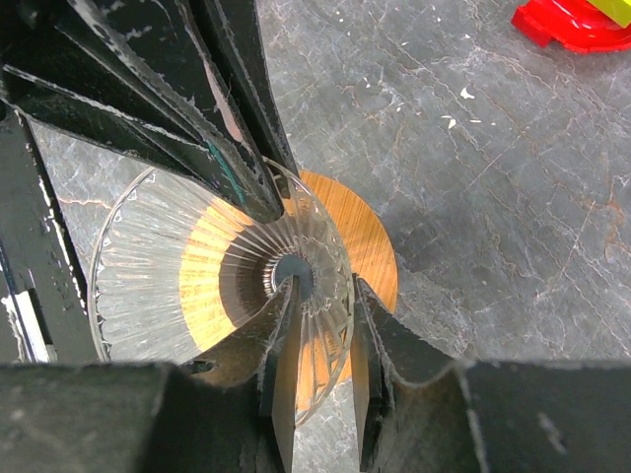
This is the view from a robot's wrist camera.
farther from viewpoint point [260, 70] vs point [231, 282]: point [231, 282]
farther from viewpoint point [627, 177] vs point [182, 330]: point [627, 177]
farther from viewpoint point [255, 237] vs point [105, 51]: point [255, 237]
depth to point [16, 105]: 11.3 cm
